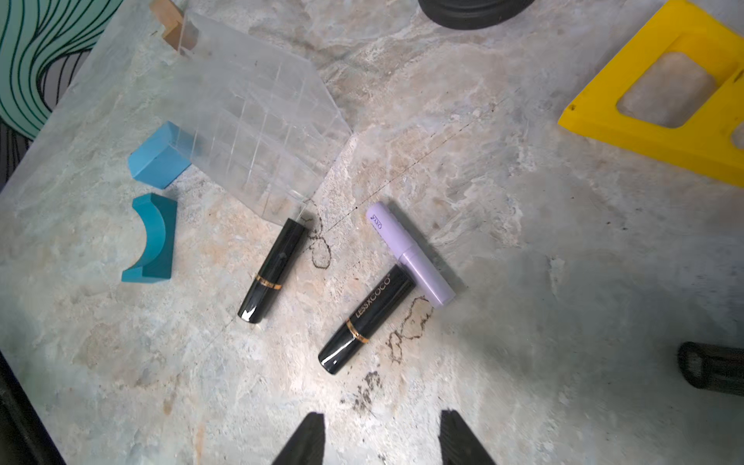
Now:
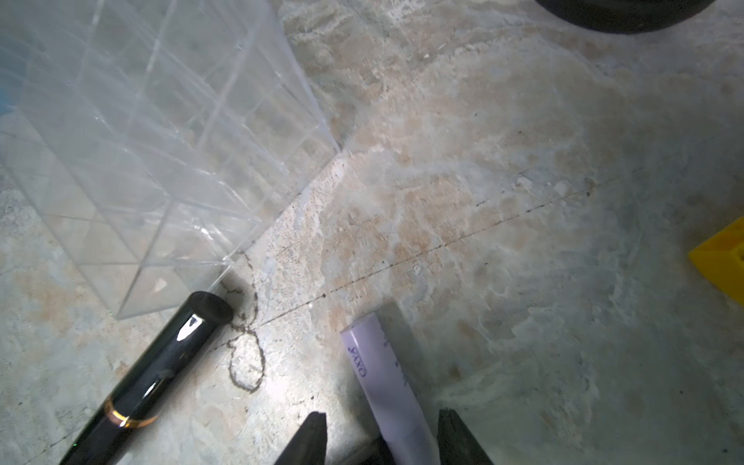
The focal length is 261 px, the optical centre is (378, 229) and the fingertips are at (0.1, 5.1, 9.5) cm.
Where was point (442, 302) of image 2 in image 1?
[421, 191]
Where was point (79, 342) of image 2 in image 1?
[233, 269]
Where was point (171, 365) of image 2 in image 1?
[286, 250]
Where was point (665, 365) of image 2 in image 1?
[561, 186]
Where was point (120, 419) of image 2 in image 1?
[265, 283]
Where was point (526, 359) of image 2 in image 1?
[475, 206]
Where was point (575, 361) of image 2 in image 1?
[504, 200]
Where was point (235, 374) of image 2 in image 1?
[316, 261]
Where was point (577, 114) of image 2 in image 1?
[478, 73]
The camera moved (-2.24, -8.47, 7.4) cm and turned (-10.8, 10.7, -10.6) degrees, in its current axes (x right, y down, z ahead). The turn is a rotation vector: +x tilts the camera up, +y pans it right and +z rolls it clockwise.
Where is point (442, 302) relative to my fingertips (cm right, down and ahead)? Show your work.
Match in image 1: (421, 191)
Lens distortion: small
Corrected for the turn = (421, 191) rotated by (10.8, -10.7, 10.6) degrees = (384, 144)
Parallax in y = 144 − 302 = -158 px
Pixels from centre = 144 − 229 = -85 px
Depth = (focal length × move down − pixels from centre × move ahead) ÷ parallax = (261 × (-8.47) − (-85) × 7.4) ÷ (-158) = (-2210.67 − (-629)) ÷ (-158) = -1581.67 ÷ (-158) = 10.0 cm
Right of the camera ≈ 2.4 cm
Down from the camera ≈ 2.6 cm
Offset = (right, down, depth) − fingertips = (2.4, 2.6, 10.0) − (0.1, 5.1, 9.5) = (2.3, -2.5, 0.5) cm
Would the fingertips close on that exact spot? no
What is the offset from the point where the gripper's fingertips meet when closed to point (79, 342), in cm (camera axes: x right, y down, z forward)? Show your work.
Match in image 1: (233, 269)
Lens distortion: small
Corrected for the turn = (233, 269) rotated by (10.8, -10.7, 10.6) degrees = (160, 186)
Parallax in y = 186 − 342 = -156 px
Pixels from centre = 186 − 229 = -43 px
Depth = (focal length × move down − pixels from centre × move ahead) ÷ parallax = (261 × (-8.47) − (-43) × 7.4) ÷ (-156) = (-2210.67 − (-318.2)) ÷ (-156) = -1892.47 ÷ (-156) = 12.1 cm
Right of the camera ≈ -13.9 cm
Down from the camera ≈ 4.9 cm
Offset = (right, down, depth) − fingertips = (-13.9, 4.9, 12.1) − (0.1, 5.1, 9.5) = (-14.0, -0.2, 2.6) cm
Would the fingertips close on that exact spot? no
